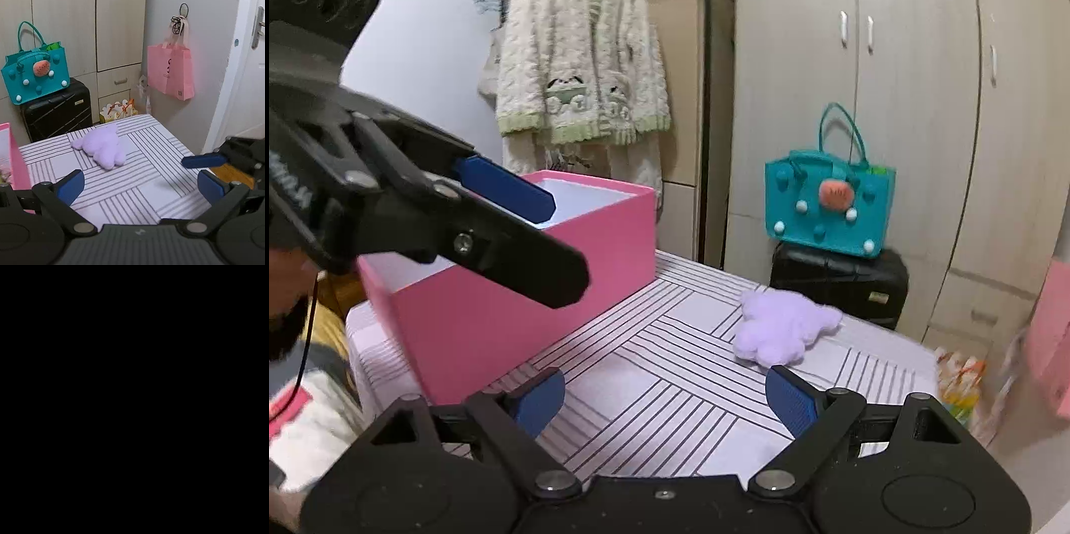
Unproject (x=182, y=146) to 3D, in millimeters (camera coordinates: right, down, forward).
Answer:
(107, 30, 407)

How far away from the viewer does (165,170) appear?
351 mm

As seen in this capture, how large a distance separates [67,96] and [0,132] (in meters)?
0.60

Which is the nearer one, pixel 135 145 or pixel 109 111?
pixel 135 145

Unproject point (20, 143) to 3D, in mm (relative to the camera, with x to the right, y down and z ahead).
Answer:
(-673, 67, 1022)

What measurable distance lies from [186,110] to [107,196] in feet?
2.74

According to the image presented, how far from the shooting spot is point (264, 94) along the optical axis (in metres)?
1.00

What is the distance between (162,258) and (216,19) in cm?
89.3

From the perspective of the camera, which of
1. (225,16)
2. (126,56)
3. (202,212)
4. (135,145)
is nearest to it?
(202,212)

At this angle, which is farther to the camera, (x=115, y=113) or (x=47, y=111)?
(x=115, y=113)

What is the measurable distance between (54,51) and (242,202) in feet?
2.71

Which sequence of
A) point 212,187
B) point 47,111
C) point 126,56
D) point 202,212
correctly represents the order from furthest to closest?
point 126,56 → point 47,111 → point 202,212 → point 212,187

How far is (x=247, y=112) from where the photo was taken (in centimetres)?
102.3

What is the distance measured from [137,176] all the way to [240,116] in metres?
0.93

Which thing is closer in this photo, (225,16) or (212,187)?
(212,187)

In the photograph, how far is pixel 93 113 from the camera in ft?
4.13

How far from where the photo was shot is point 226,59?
71.2cm

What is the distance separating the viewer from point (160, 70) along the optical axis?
1008 mm

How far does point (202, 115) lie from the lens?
0.94 meters

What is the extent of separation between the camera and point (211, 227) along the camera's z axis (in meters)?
0.06

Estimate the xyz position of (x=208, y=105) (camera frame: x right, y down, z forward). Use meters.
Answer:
(0.369, -0.130, 0.891)

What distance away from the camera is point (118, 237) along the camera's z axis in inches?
2.04

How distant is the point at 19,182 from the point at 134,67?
1.16 meters
